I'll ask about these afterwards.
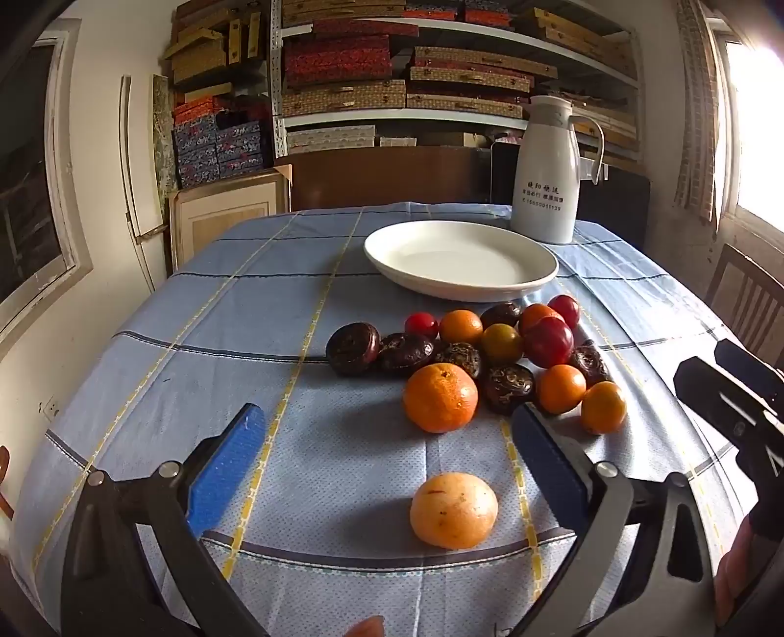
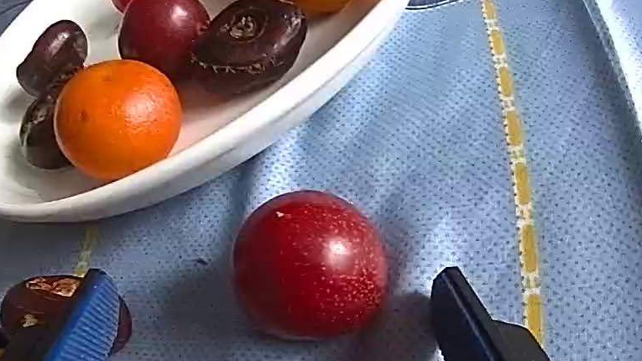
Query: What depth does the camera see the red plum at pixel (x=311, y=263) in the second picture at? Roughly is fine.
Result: 11 cm, roughly.
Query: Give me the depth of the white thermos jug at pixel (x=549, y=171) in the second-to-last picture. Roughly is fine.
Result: Around 45 cm.
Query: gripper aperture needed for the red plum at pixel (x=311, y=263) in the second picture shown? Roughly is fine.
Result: Probably around 4 cm.
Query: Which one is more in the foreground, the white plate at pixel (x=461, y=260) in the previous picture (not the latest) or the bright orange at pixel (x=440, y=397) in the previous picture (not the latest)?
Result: The bright orange, by the look of it.
